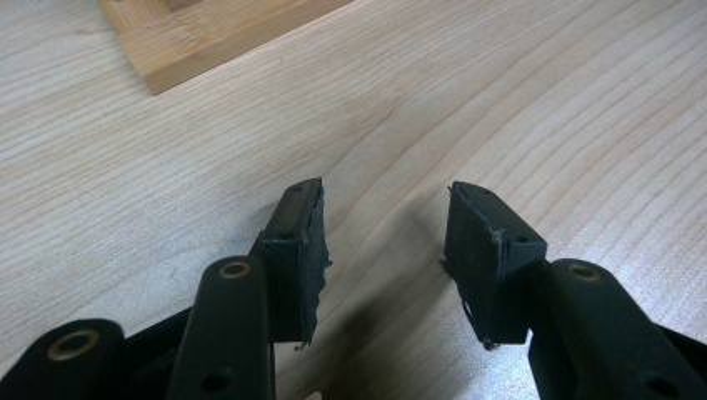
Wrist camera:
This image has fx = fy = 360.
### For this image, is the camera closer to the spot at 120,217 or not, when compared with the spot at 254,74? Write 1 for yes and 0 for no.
1

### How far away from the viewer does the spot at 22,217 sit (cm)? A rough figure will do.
The camera is 11 cm from the spot at 22,217.

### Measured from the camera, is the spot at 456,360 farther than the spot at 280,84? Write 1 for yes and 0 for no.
0

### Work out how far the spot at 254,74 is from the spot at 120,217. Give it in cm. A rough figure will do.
I'd say 7 cm.

